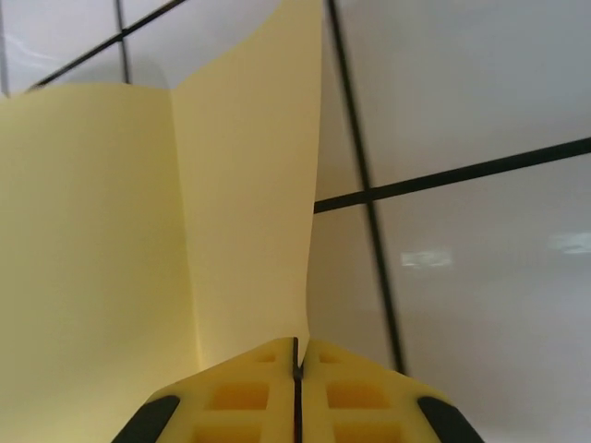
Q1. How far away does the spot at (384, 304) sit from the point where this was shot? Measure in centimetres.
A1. 11.4cm

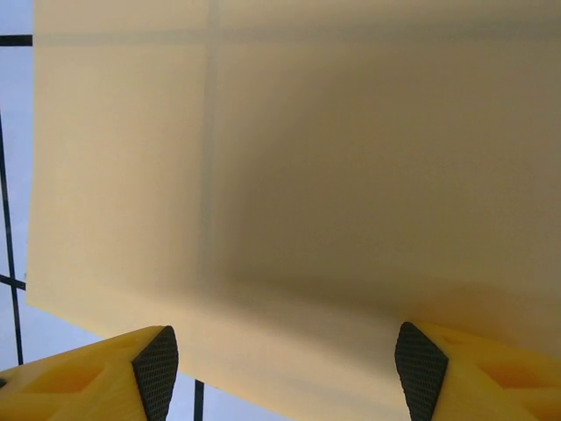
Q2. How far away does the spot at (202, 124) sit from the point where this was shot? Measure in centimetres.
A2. 10.4cm

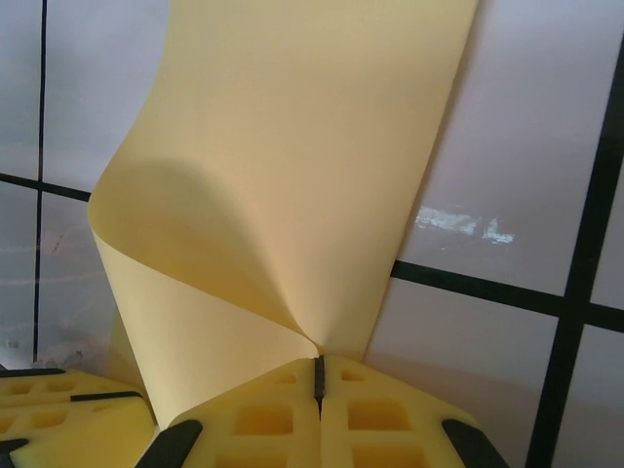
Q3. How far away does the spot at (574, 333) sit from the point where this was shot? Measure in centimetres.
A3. 6.9cm

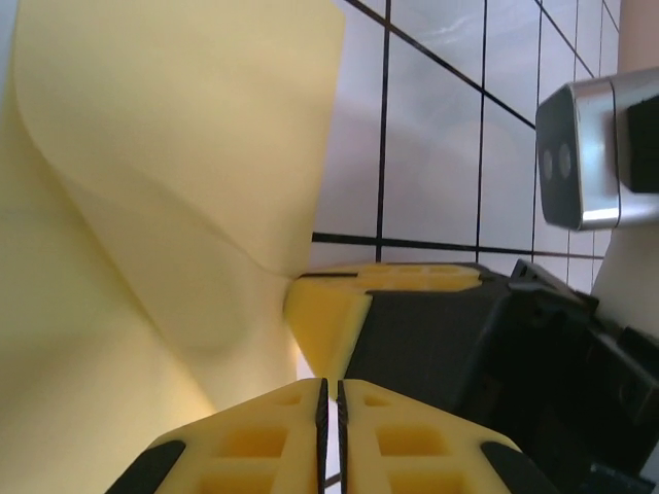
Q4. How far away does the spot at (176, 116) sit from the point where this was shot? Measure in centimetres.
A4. 11.8cm

